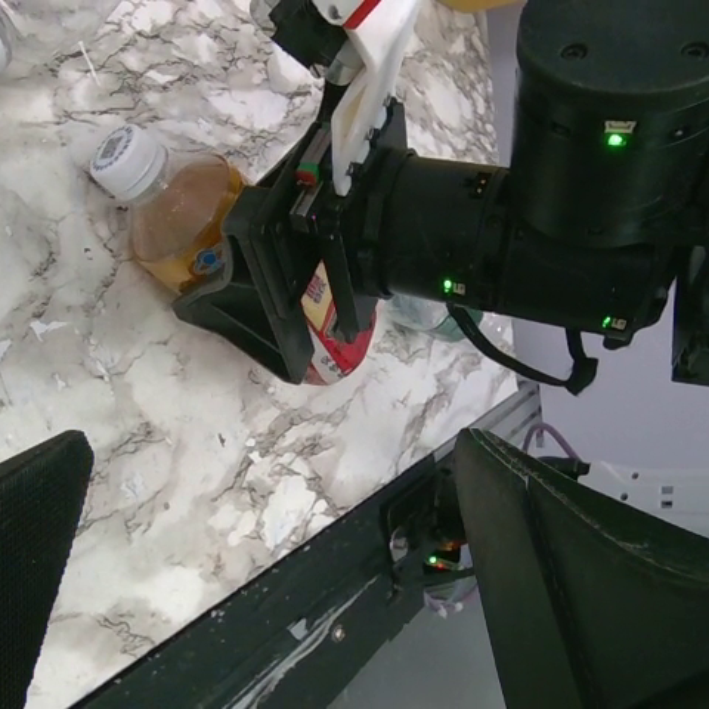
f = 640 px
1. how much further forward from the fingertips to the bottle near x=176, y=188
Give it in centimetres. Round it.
17
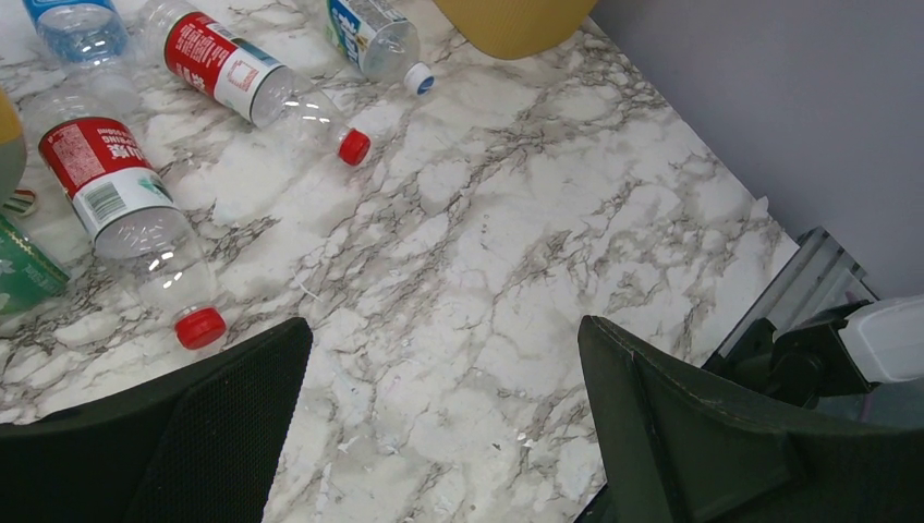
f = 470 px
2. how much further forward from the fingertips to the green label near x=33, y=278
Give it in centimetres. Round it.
12
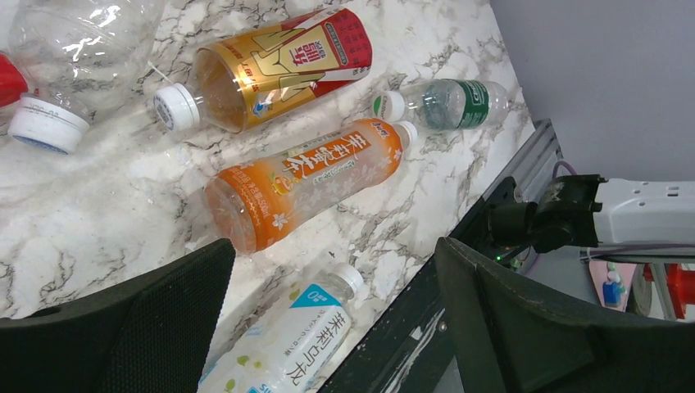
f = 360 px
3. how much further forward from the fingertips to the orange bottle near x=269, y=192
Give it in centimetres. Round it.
8
